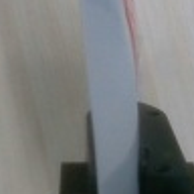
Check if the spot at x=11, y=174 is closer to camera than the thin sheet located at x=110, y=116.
No.
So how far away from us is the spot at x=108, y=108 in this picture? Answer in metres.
The spot at x=108, y=108 sits about 0.086 m away.
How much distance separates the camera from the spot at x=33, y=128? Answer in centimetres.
The spot at x=33, y=128 sits about 29.8 cm away.
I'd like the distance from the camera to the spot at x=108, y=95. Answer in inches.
It's about 3.4 in away.
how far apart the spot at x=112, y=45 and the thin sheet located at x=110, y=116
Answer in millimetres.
That's roughly 14 mm.
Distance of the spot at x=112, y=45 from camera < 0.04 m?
No.
